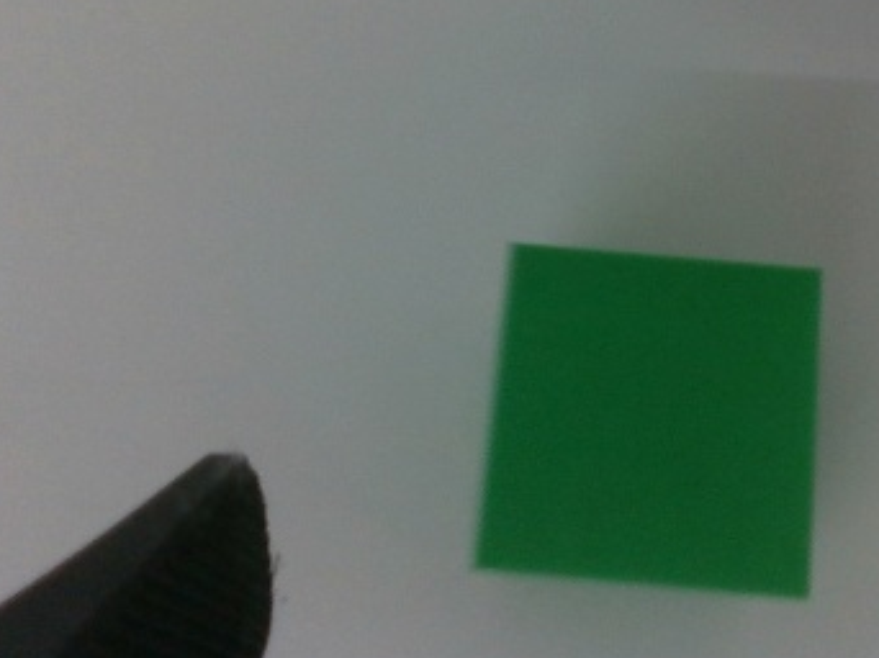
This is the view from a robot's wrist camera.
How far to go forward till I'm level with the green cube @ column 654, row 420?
5.7 centimetres
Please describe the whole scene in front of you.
I'm looking at a plain, greyish-white surface with soft shadows on it. A solid green, square-looking object is on the right side of the view. One of my dark gripper fingers is visible in the lower left corner.
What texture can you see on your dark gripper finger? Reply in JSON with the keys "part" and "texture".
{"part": "gripper finger", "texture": "ridged"}
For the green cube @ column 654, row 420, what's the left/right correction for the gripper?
right: 0.9 centimetres
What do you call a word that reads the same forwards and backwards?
A palindrome
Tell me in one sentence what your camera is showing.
A green, square-looking object sits on a plain pale surface, with a dark gripper finger reaching in from the lower left.
